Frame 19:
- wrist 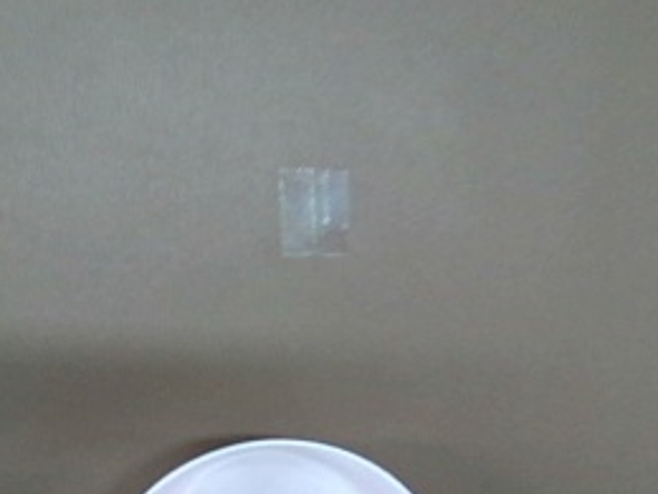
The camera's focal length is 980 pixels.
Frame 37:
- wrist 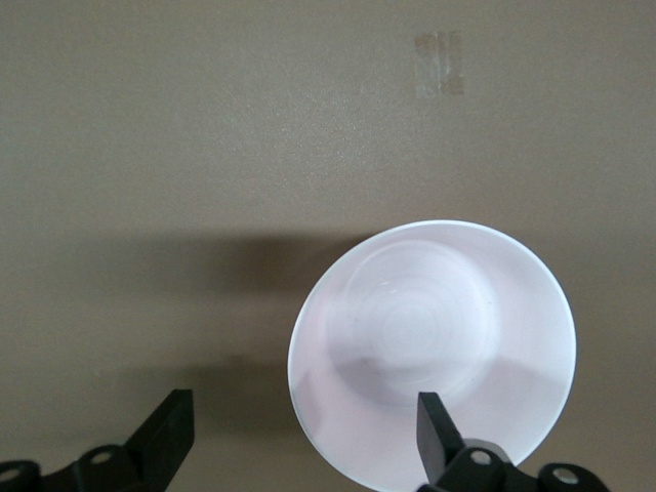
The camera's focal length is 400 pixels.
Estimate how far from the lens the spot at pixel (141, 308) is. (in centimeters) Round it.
19cm
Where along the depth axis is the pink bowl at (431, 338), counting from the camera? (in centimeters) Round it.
20cm
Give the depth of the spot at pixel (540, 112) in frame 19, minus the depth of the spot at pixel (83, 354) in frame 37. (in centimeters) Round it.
17cm
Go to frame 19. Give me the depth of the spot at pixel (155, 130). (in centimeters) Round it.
34cm
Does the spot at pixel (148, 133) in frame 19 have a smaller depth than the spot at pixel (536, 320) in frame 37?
no
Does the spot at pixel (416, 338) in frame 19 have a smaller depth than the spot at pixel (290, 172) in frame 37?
no
